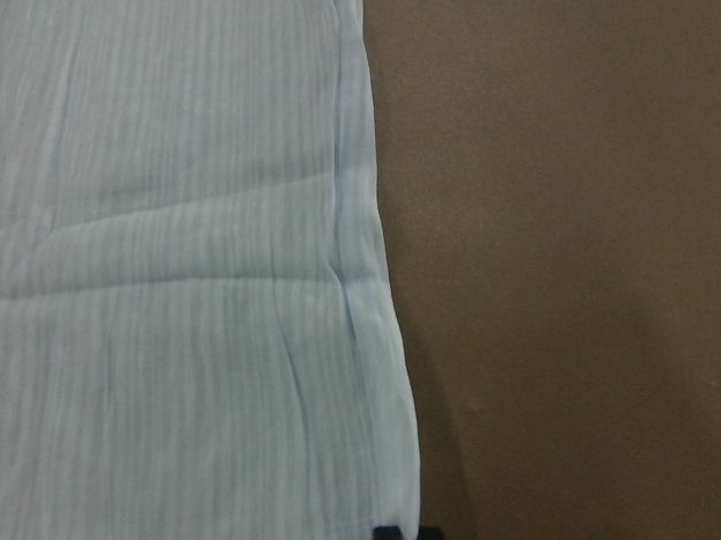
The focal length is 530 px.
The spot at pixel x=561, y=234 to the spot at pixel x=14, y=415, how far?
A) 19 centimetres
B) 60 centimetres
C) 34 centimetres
A) 19 centimetres
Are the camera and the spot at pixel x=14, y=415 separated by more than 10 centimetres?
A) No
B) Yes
B) Yes
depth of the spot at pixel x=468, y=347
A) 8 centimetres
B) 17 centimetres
B) 17 centimetres
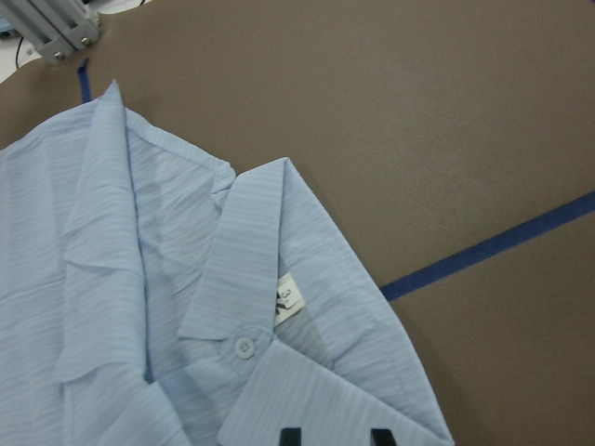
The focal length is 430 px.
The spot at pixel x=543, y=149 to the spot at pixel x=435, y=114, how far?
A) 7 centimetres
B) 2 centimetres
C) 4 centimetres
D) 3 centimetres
A) 7 centimetres
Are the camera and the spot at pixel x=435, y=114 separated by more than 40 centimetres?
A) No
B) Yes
A) No
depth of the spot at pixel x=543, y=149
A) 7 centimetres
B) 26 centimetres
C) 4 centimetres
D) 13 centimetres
B) 26 centimetres
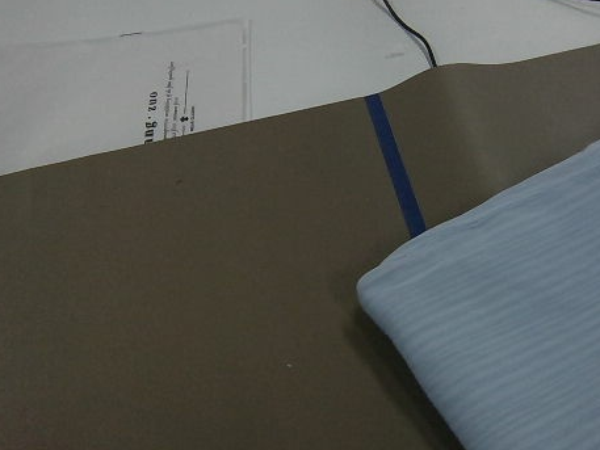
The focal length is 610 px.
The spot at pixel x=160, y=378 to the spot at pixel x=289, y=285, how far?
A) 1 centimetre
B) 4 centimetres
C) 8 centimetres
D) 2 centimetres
C) 8 centimetres
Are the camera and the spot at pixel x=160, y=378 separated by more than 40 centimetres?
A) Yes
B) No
B) No
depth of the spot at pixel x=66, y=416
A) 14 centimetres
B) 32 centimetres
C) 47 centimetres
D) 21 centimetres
B) 32 centimetres
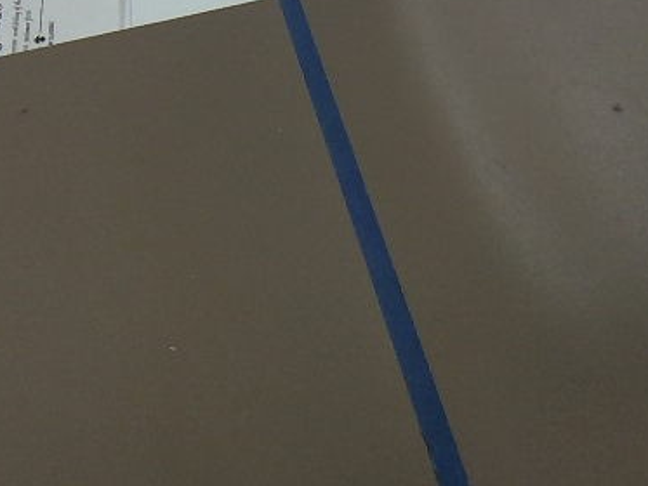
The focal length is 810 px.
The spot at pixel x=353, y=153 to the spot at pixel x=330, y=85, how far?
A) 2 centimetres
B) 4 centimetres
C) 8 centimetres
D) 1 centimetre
B) 4 centimetres
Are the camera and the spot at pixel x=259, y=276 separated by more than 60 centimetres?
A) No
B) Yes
A) No
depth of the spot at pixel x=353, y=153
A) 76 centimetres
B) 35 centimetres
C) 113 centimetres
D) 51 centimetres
B) 35 centimetres
